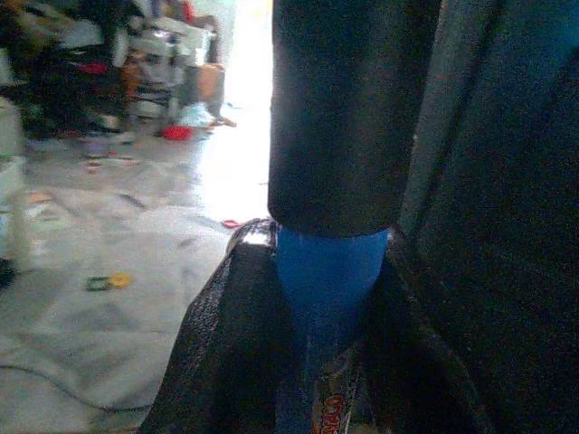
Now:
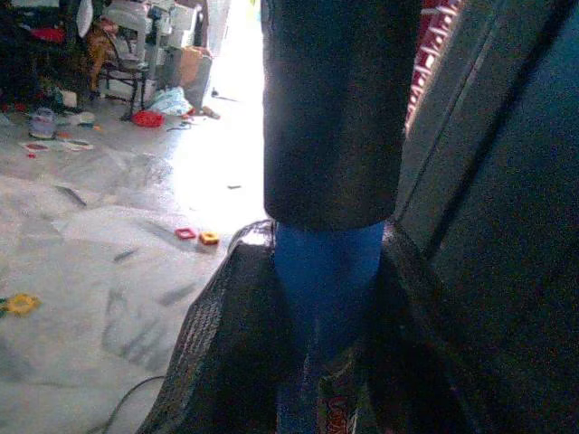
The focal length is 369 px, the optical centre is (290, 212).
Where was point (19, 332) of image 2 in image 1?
[124, 298]
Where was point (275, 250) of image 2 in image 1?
on the gripper
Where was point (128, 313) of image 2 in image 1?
[200, 283]
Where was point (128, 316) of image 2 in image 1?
[200, 285]
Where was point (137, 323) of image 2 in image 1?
hidden
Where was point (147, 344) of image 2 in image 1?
hidden
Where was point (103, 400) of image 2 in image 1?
hidden
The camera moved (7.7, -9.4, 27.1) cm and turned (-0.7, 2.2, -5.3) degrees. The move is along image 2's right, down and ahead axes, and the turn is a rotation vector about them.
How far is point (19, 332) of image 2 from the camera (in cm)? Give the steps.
Match in image 1: (124, 298)
Lens distortion: small
With the camera's turn undone = (124, 298) rotated by (0.7, -2.2, 5.3) degrees = (100, 278)
Parallax in x = 100 - 19 = 81 px
Pixels from centre = 100 - 290 = -190 px
Depth = (focal length × move right - pixels from centre × move ahead) / parallax = (369 × 7.7 - (-190) × 27.1) / 81 = (2841.3 - (-5149)) / 81 = 7990.3 / 81 = 98.6 cm
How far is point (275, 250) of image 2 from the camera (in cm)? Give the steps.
Match in image 1: it moves with the camera, so can't triangulate
Depth by eye ≈ 7.0 cm
